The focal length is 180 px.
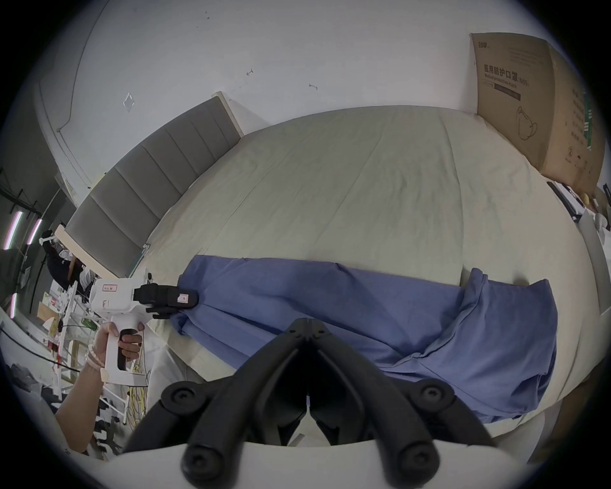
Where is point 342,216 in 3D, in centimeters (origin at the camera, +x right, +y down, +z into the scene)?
(6.6, -5.1, 31.1)

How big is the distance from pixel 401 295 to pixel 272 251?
0.704ft

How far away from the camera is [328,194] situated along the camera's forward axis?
358mm

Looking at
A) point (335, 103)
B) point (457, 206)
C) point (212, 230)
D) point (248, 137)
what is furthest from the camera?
point (248, 137)

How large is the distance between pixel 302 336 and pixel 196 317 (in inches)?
10.57

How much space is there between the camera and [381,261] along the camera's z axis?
0.237 meters

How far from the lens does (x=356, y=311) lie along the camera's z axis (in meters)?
0.200

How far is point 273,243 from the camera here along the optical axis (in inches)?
12.66

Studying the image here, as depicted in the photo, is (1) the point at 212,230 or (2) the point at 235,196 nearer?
(1) the point at 212,230

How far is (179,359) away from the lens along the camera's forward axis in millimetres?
250

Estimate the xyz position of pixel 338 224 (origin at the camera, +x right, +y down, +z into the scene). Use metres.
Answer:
(0.056, -0.035, 0.302)

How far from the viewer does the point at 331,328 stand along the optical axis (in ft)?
0.632

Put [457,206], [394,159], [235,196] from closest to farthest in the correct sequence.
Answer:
1. [457,206]
2. [394,159]
3. [235,196]

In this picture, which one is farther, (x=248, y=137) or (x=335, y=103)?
(x=248, y=137)

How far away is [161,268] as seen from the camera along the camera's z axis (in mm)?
408

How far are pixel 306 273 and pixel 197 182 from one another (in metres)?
0.803

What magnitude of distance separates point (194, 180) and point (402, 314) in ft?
3.335

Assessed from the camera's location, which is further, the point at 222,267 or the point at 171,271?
the point at 171,271

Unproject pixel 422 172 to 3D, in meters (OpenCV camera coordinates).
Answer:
(0.252, -0.156, 0.318)

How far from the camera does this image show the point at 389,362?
0.151 m

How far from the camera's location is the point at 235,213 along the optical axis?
1.403 feet

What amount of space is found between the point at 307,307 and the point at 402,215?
211 millimetres

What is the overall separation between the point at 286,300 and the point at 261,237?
0.494ft
